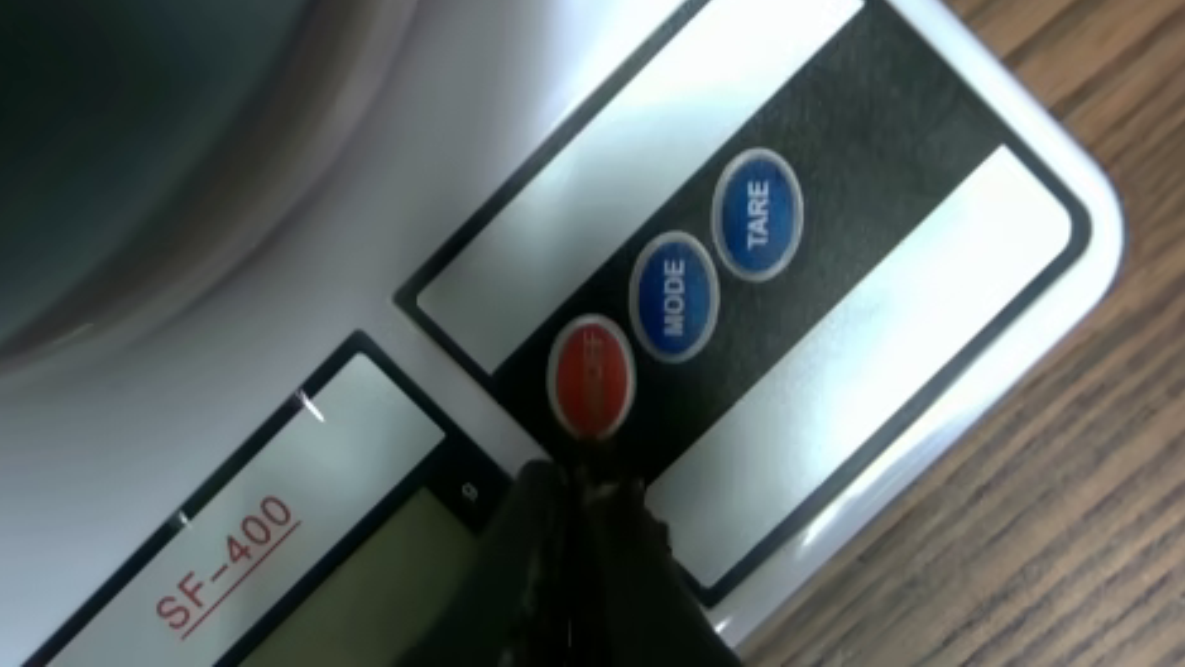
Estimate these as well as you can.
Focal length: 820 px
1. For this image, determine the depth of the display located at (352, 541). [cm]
10.4 centimetres.
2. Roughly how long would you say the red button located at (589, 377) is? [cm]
1.5 centimetres end to end.
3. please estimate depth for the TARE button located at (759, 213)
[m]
Depth: 0.101 metres.
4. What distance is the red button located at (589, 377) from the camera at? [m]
The camera is 0.102 metres from the red button located at (589, 377).
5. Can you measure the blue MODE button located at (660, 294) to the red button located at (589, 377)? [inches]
0.5 inches or so.
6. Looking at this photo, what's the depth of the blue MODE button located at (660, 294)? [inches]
Somewhere near 4.0 inches.
